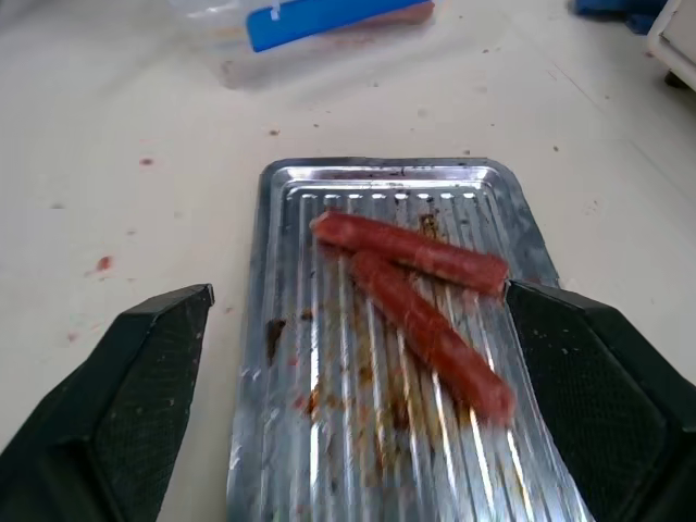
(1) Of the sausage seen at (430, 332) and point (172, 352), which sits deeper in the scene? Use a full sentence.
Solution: Between the sausage seen at (430, 332) and point (172, 352), the more distant from the lens is the sausage seen at (430, 332).
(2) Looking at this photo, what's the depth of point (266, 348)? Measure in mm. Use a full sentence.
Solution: The camera is separated from point (266, 348) by 185 millimeters.
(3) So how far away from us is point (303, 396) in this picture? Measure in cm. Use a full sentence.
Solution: From where the picture was taken, point (303, 396) is about 17.5 centimeters away.
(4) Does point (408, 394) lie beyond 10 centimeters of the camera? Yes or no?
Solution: Yes
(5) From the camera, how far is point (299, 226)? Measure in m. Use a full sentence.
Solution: From where the picture was taken, point (299, 226) is about 0.224 meters away.
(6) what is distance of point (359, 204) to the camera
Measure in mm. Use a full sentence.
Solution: Measured from the camera, point (359, 204) is 232 millimeters away.
